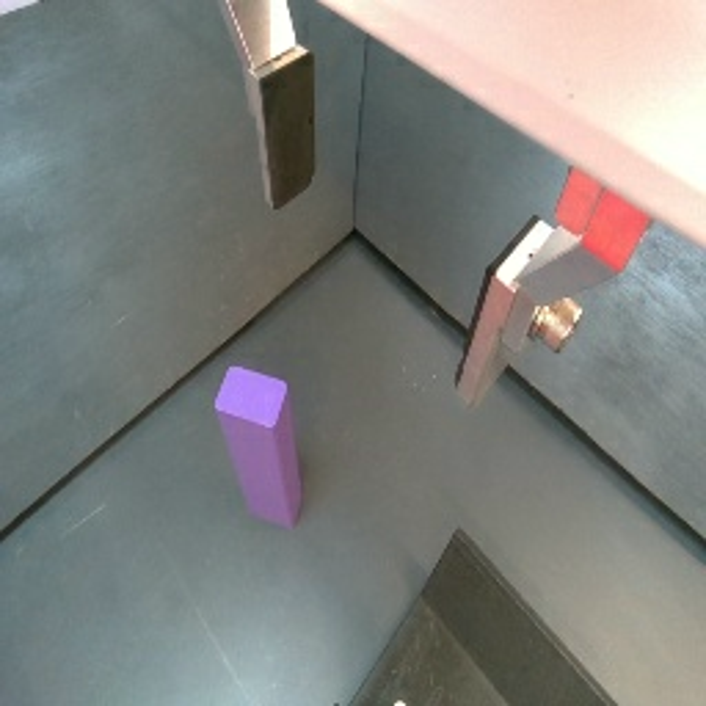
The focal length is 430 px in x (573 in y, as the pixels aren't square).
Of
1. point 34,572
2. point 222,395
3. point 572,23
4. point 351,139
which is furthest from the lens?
point 351,139

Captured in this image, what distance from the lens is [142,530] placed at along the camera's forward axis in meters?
0.286

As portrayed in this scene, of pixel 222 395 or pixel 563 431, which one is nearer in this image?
pixel 222 395

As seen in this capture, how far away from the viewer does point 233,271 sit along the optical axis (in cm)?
35.0

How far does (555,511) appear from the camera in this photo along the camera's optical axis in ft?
0.964

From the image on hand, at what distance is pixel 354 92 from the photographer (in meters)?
0.404

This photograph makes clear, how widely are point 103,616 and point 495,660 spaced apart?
232 mm

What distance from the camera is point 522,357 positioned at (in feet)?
1.096

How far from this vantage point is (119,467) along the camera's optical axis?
30.7 centimetres

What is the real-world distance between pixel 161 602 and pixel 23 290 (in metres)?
0.175

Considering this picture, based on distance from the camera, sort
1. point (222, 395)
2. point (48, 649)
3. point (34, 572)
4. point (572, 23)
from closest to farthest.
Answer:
point (572, 23)
point (222, 395)
point (48, 649)
point (34, 572)

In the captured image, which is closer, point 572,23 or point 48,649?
point 572,23

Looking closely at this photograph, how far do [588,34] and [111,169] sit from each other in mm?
318

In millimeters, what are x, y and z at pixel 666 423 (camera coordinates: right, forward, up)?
(215, 286, -34)

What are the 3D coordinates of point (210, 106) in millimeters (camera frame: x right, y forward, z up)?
(-105, 336, 147)

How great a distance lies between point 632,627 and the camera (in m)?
0.260

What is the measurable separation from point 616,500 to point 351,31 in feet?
1.205

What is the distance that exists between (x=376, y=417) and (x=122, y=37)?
0.275 metres

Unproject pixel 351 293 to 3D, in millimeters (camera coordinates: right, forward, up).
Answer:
(6, 385, 42)

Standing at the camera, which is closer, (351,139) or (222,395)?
(222,395)

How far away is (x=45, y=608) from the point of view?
26.3 centimetres

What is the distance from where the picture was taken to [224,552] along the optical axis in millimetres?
280

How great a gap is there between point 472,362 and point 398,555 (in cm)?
18.0
